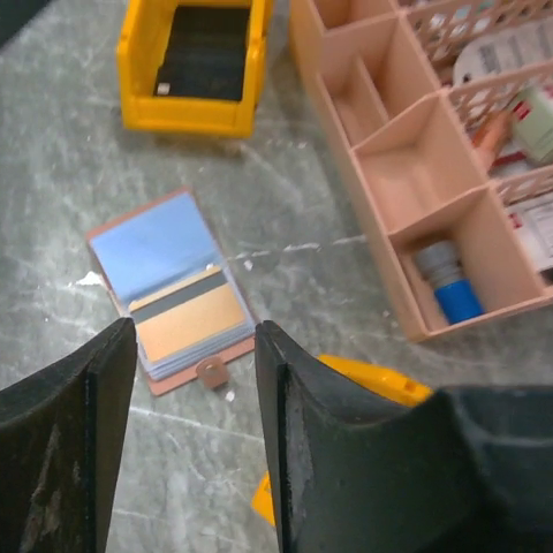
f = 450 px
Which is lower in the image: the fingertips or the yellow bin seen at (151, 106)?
In the image, the fingertips appear lower than the yellow bin seen at (151, 106).
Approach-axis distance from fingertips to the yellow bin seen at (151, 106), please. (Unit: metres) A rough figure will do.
Around 0.29 m forward.
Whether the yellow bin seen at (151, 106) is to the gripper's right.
Nope.
